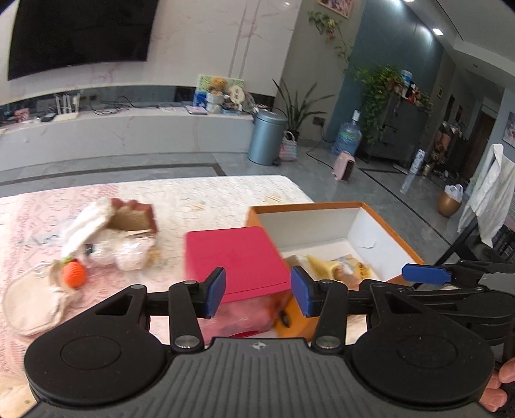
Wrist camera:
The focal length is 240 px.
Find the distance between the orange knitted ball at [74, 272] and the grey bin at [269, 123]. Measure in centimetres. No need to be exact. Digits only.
163
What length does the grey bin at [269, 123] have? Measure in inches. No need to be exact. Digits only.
16
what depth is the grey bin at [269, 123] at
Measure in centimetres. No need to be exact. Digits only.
168
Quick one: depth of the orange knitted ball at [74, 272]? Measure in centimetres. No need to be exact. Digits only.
29
